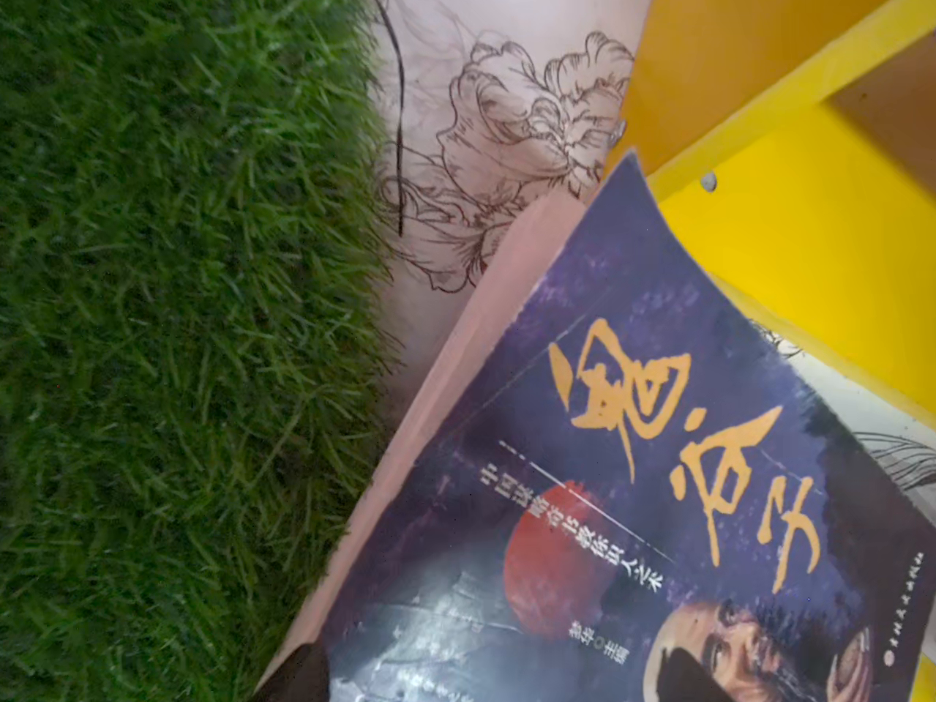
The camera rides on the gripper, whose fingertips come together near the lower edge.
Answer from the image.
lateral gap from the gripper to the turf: left by 9.1cm
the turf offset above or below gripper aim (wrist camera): up by 4.4cm
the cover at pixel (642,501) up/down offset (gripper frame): up by 0.1cm
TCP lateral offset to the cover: right by 4.4cm
